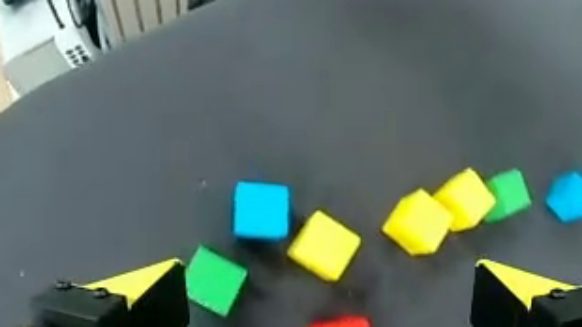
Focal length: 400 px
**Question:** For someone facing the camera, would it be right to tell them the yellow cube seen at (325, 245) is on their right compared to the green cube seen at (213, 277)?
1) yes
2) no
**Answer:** 2

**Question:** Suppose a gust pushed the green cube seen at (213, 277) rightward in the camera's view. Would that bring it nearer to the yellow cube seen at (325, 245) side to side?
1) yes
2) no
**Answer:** 1

